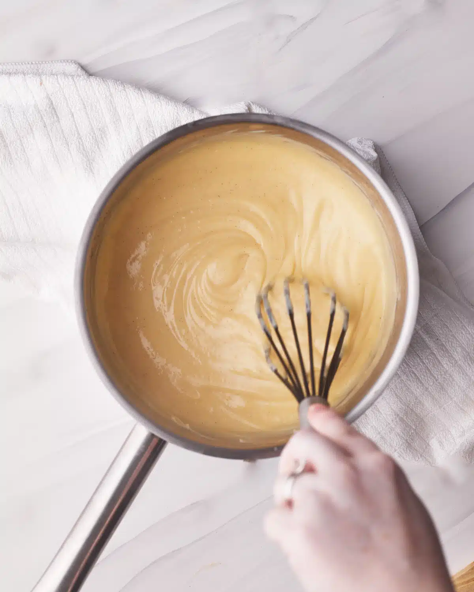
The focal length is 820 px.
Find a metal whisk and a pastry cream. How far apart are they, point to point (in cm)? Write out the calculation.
Metal whisk: pixel (290, 369), depth ≈ 49.9 cm
Pastry cream: pixel (222, 269), depth ≈ 49.7 cm
Offset across the image ≈ 7.3 cm
Depth offset = 49.9 - 49.7 = 0.2 cm
Total distance = sqrt(offset across the image^2 + depth offset^2) = sqrt(7.3^2 + 0.2^2) = 7.3 cm
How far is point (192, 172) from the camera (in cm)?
49.5
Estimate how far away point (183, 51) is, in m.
0.530
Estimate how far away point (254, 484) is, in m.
0.536
